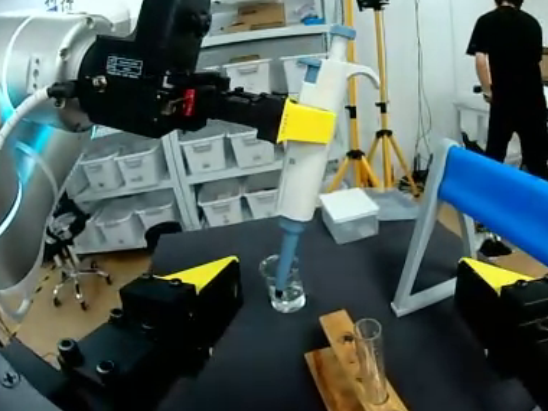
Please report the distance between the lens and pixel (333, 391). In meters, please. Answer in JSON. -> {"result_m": 0.329}
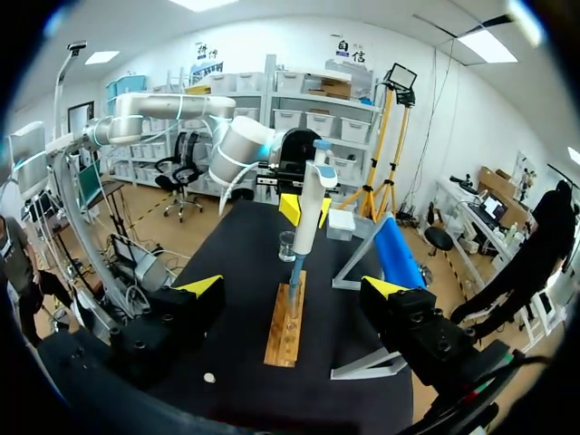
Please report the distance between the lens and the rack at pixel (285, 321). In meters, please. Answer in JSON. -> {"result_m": 0.351}
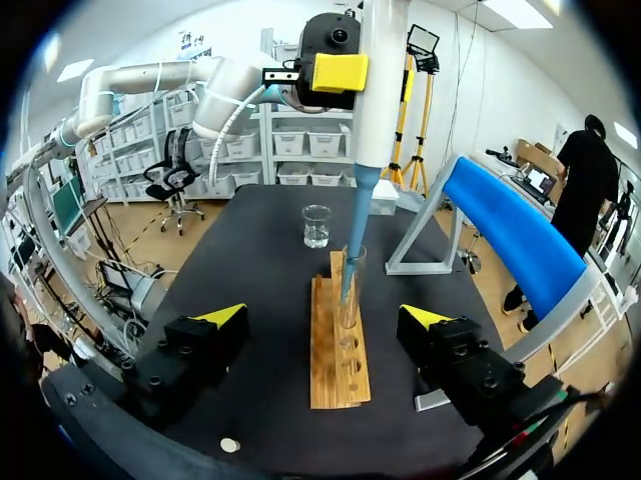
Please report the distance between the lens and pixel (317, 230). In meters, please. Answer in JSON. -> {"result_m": 0.463}
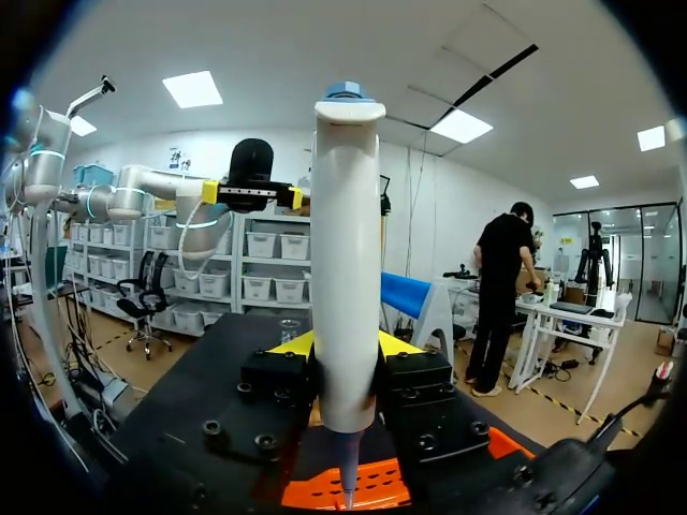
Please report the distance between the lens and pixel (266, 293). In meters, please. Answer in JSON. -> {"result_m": 2.055}
